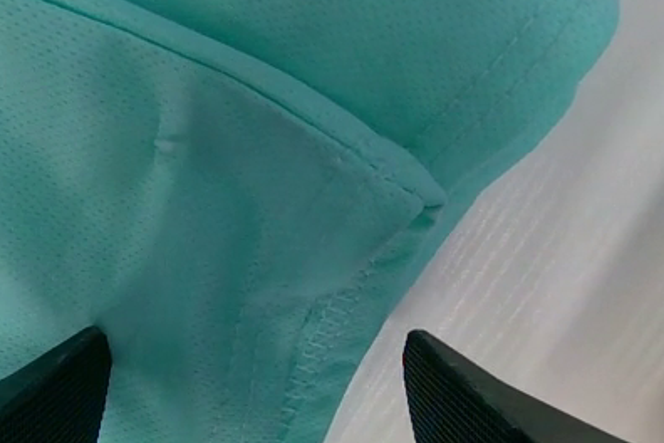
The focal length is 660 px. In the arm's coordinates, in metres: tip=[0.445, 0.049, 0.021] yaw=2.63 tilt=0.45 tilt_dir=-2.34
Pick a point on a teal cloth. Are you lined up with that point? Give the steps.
Teal cloth: pixel (181, 104)
Spot straight below the gripper: (251, 335)
Offset right in the picture ≈ -0.014 m
Offset up in the picture ≈ 0.053 m
Picture right, in the arm's axes = (cos(yaw), sin(yaw)) = (cos(2.63), sin(2.63)) = (-0.872, 0.490)
Picture up, in the arm's axes = (-sin(yaw), cos(yaw)) = (-0.490, -0.872)
Move = offset right · picture right + offset up · picture up = -0.014 · (-0.872, 0.490) + 0.053 · (-0.490, -0.872) = (-0.014, -0.053) m
Target = tip + move = (0.445, 0.049) + (-0.014, -0.053) = (0.431, -0.004) m
Length of the move = √((-0.014)² + (-0.053)²) = 0.055 m
Lined up (within 0.02 m)? 0.055 ≥ 0.02, so no
